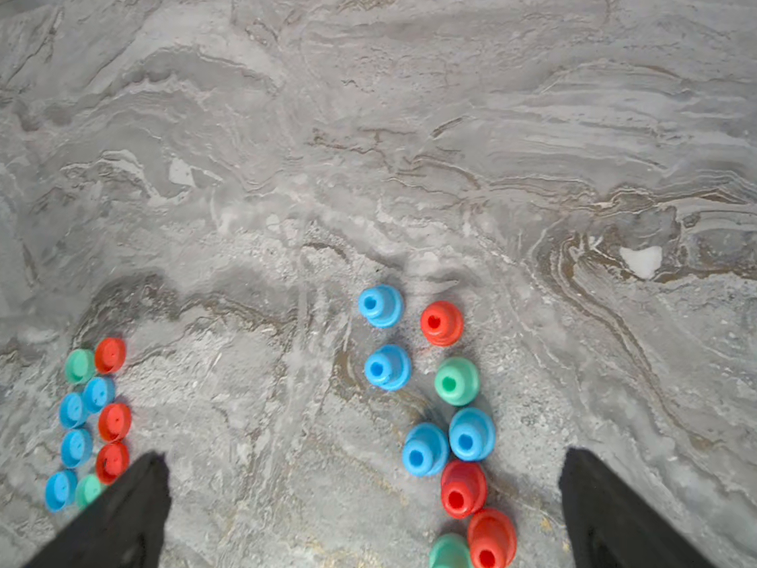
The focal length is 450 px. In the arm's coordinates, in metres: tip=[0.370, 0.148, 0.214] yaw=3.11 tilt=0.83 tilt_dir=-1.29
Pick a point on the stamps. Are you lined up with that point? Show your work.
Stamps: at (425, 447)
Spot straight below the gripper: (472, 418)
Error right in the picture ≈ -0.025 m
Error up in the picture ≈ -0.014 m
Picture right, in the arm's axes = (cos(yaw), sin(yaw)) = (cos(3.11), sin(3.11)) = (-1.000, 0.032)
Picture up, in the arm's axes = (-sin(yaw), cos(yaw)) = (-0.032, -1.000)
Move = error right × picture right + error up × picture up = -0.025 × (-1.000, 0.032) + (-0.014) × (-0.032, -1.000) = (0.025, 0.013) m
Target = tip + move = (0.370, 0.148) + (0.025, 0.013) = (0.395, 0.161) m
Length of the move = √(0.025² + 0.013²) = 0.028 m
Lined up (within 0.02 m)? 0.028 ≥ 0.02, so no
